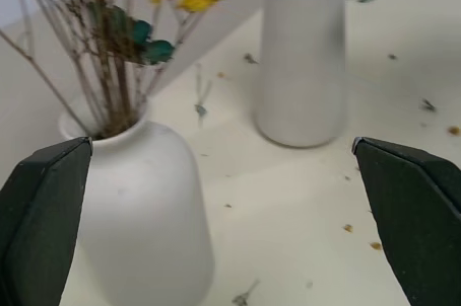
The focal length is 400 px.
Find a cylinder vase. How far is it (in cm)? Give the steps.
Position in the image: (302, 58)
Endpoints: (260, 54), (345, 58)
Size in the image = √((345 − 260)² + (58 − 54)²) = 85 px
Real size ≈ 6.4 cm
Depth = focal length × real size / size in the image = 400 × 6.4 / 85 = 30.1 cm
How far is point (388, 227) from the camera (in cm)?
8.8
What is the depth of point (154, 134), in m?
0.201
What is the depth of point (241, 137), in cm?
36.7
